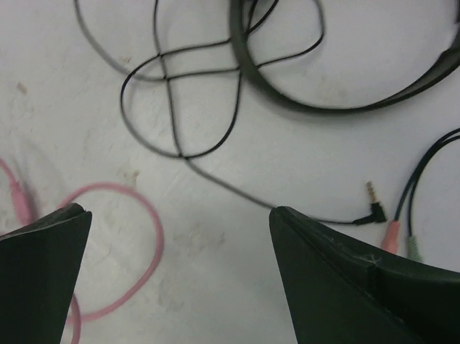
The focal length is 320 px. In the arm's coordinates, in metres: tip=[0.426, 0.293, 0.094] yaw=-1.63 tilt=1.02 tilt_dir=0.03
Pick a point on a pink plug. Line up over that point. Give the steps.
Pink plug: at (22, 206)
Spot straight below the gripper: (195, 213)
Gap right in the picture: about -0.140 m
Gap up in the picture: about 0.006 m
Picture right, in the arm's axes = (cos(yaw), sin(yaw)) = (cos(-1.63), sin(-1.63)) = (-0.059, -0.998)
Picture up, in the arm's axes = (-sin(yaw), cos(yaw)) = (0.998, -0.059)
Move = gap right * picture right + gap up * picture up = -0.140 * (-0.059, -0.998) + 0.006 * (0.998, -0.059) = (0.014, 0.139) m
Goal = tip + move = (0.426, 0.293) + (0.014, 0.139) = (0.440, 0.432) m
Distance to move = sqrt(0.014^2 + 0.139^2) = 0.140 m
Lined up before moving (within 0.02 m)? 0.140 >= 0.02, so no
